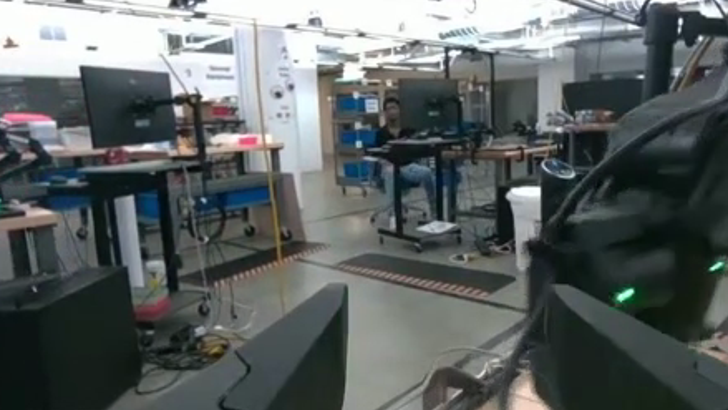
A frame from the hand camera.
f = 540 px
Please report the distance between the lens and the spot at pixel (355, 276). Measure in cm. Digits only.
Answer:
408
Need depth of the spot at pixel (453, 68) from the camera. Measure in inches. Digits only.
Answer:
226
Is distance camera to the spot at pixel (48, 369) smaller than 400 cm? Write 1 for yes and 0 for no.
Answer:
1
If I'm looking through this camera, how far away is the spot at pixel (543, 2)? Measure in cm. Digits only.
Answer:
544
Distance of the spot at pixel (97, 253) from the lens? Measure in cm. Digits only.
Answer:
320
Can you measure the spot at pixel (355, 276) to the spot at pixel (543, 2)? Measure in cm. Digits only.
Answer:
353
